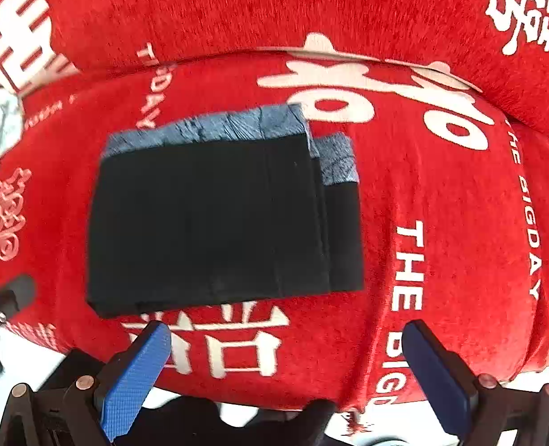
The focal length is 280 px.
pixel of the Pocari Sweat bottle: no Pocari Sweat bottle in this image
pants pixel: x=212, y=220
